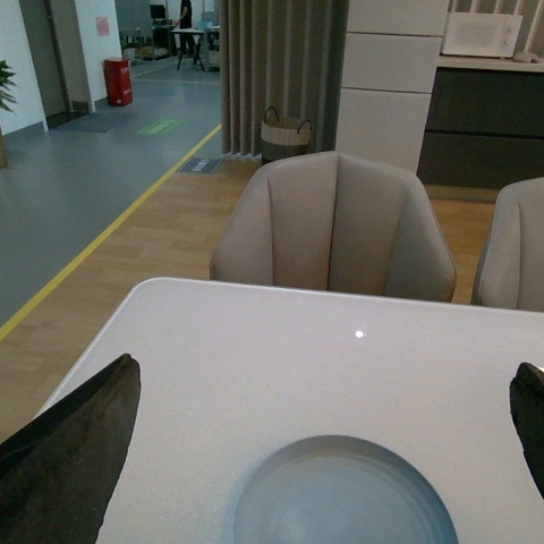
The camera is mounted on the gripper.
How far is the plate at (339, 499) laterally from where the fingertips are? Maybe 5.0 cm right.
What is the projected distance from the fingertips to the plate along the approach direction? That'd be 20.4 cm.
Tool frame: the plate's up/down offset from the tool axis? Approximately 35.1 cm down.
